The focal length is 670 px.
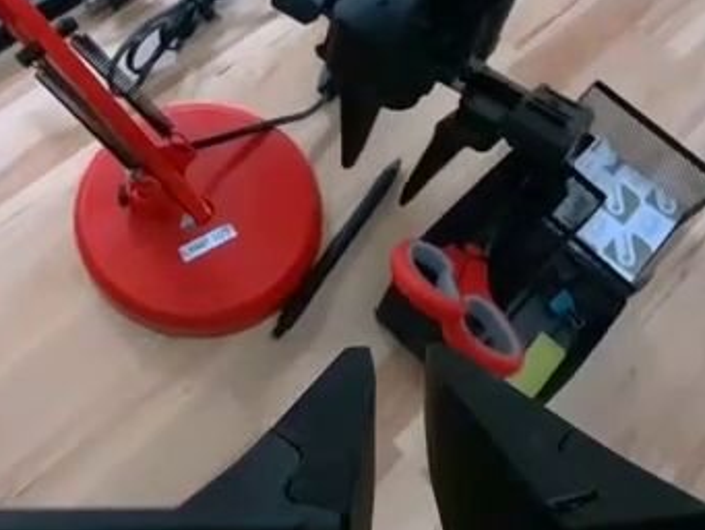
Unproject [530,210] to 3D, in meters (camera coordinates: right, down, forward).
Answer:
(0.097, -0.030, 0.365)

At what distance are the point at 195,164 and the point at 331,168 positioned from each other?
9.1 cm

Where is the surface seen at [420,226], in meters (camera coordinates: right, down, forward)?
(0.044, -0.025, 0.438)

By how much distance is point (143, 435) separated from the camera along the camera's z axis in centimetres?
37.4

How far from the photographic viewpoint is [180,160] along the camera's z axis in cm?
33.9

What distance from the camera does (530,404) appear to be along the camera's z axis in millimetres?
82

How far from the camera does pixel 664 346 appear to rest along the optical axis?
0.43 metres

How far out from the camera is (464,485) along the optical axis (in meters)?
0.09

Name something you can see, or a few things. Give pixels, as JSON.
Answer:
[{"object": "black mesh organizer", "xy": [623, 195]}]

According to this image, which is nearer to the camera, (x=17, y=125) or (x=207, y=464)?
(x=207, y=464)

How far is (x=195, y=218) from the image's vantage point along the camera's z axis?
0.35 metres

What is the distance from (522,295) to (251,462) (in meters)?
0.32

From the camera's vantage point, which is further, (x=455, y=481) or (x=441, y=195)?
(x=441, y=195)

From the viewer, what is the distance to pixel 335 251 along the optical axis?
1.379 feet

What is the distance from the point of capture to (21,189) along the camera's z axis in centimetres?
41.7

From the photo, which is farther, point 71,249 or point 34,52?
point 71,249

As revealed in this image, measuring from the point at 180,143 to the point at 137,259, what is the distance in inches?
3.32

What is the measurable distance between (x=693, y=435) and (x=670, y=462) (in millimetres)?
24
